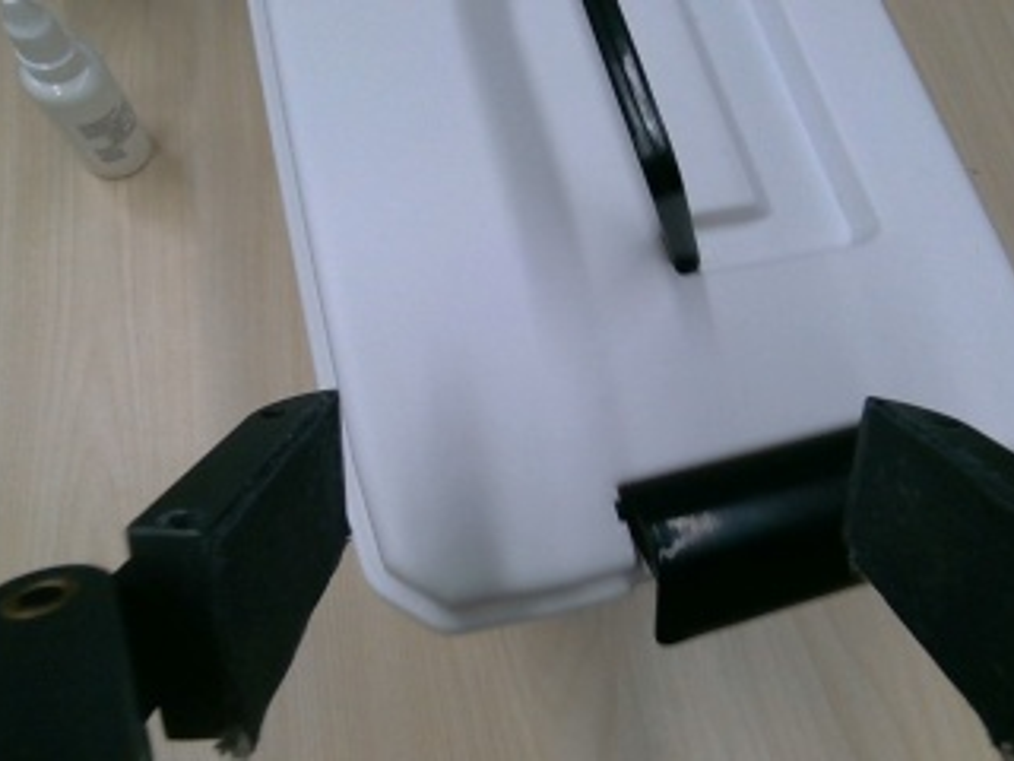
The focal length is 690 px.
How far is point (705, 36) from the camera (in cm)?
19.8
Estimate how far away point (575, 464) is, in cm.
14.7
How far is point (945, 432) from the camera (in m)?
0.083
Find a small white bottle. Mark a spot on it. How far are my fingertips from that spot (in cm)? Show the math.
Where the fingertips would meet: at (582, 420), depth ≈ 11.2 cm
Small white bottle: at (68, 84), depth ≈ 26.2 cm
Forward = object depth − fingertip depth = 26.2 − 11.2 = 15.0 cm
Right of the fingertips ≈ -18.5 cm
Down from the fingertips ≈ -12.0 cm
Total distance = √(forward² + right² + down²) = √(15.0² + (-18.5)² + (-12.0)²) = 26.7 cm
